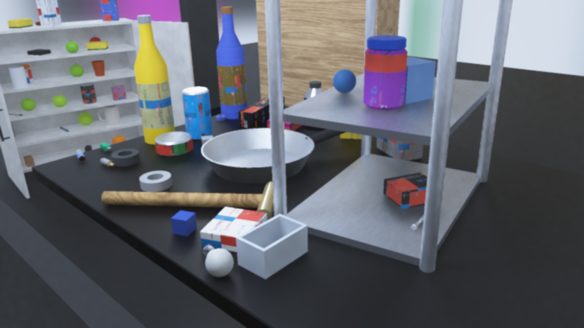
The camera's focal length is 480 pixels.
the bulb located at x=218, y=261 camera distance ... 650 millimeters.
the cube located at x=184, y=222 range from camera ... 766 millimeters.
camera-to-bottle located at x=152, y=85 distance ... 1130 millimeters.
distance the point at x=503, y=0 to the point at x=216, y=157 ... 635 millimeters.
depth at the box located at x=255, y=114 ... 1282 millimeters.
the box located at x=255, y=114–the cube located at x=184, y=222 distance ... 568 millimeters.
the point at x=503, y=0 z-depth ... 812 millimeters.
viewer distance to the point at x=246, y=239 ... 690 millimeters.
